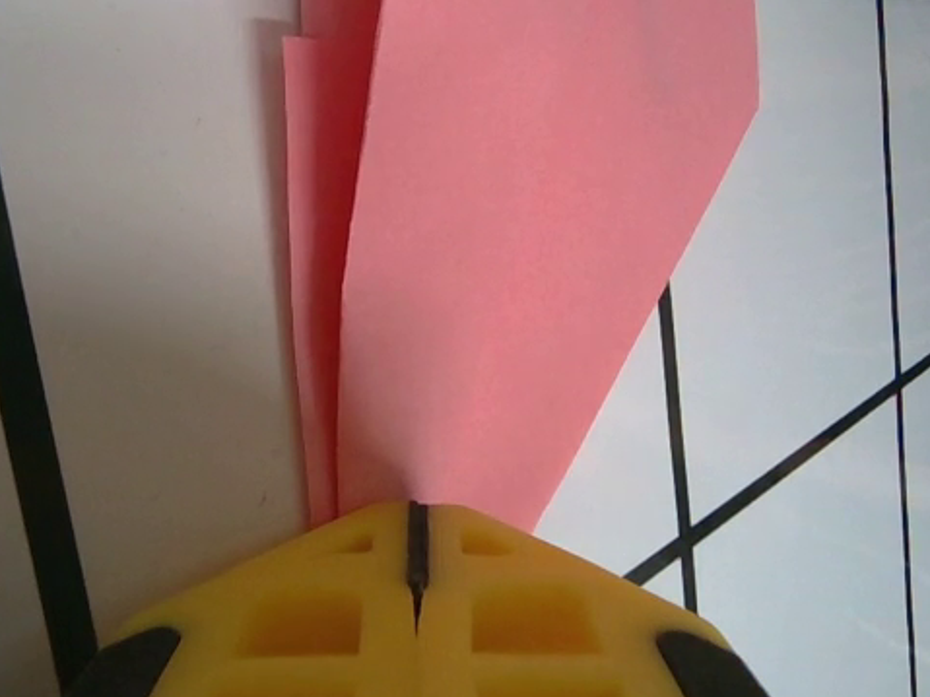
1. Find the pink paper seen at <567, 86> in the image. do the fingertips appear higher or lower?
The fingertips are lower in the image.
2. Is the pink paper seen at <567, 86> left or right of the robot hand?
Going by the photo, right.
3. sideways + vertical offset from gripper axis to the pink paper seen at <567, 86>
Move 2.2 centimeters to the right and 4.6 centimeters up.
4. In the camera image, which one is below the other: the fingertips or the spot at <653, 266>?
The fingertips appear below the spot at <653, 266> in the camera image.
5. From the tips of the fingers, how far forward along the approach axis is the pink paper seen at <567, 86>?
4.4 centimeters from the fingertips.
